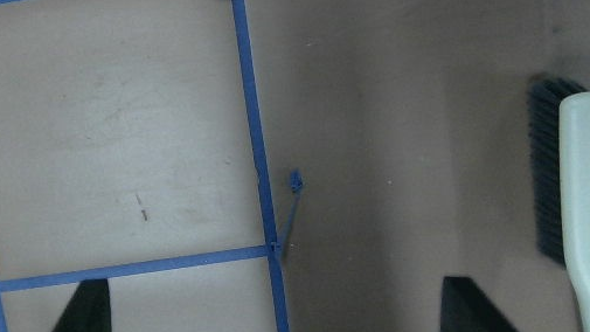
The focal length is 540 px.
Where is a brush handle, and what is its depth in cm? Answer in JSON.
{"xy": [583, 112], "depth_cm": 38.0}
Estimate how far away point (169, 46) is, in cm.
43.8
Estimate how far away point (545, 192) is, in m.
0.44
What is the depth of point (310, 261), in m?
0.45
